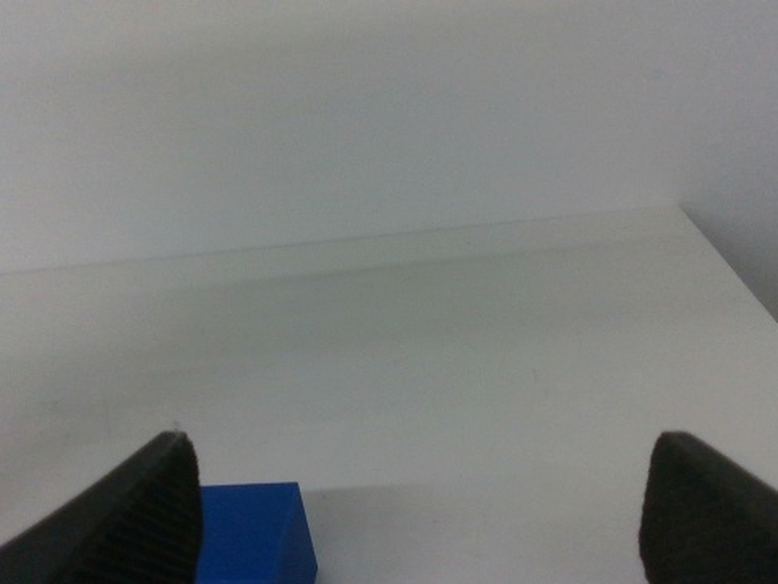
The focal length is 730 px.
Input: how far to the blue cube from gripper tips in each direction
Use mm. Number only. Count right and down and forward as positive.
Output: -52, 113, 125
